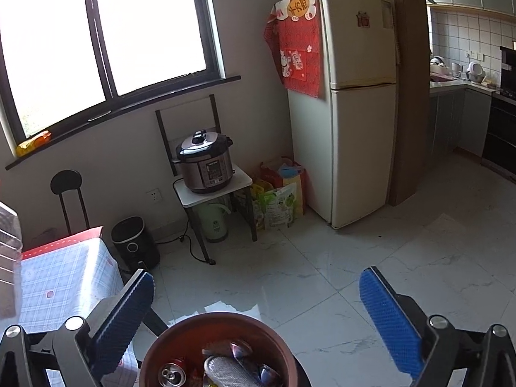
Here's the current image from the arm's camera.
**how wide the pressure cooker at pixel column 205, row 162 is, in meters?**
approx. 0.27 meters

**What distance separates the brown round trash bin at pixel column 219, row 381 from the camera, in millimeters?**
approx. 331 millimeters

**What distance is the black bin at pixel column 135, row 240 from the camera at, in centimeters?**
approx. 133 centimeters

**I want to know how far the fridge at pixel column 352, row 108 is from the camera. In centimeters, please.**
approx. 113 centimeters

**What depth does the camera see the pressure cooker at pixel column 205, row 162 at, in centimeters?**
approx. 119 centimeters

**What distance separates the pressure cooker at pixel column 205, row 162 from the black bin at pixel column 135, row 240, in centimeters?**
approx. 63 centimeters

